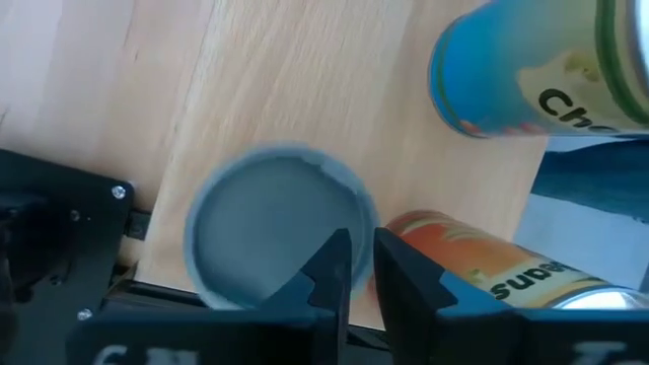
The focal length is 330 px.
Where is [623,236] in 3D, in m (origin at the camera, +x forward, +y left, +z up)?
(1.403, -1.278, -0.222)

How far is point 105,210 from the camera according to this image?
264 millimetres

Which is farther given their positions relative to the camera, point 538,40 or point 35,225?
point 35,225

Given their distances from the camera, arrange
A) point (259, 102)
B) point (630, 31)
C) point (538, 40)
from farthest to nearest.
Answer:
point (259, 102) → point (538, 40) → point (630, 31)

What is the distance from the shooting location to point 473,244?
12.8 centimetres

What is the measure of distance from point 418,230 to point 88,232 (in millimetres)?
260

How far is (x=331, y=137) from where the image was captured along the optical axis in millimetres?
165

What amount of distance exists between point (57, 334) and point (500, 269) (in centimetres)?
34.0

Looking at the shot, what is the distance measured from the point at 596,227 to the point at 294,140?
167.8 centimetres

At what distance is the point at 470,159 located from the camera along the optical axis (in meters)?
0.183

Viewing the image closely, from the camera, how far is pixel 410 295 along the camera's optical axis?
0.067 metres

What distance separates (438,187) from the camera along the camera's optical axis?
0.182 meters

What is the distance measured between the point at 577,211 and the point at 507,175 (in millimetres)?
1472

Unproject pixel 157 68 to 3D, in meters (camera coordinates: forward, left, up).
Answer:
(0.276, 0.144, 0.099)

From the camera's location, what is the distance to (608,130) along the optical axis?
10.3cm

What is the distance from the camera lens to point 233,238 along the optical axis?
0.125 meters

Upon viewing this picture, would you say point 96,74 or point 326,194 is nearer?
point 326,194
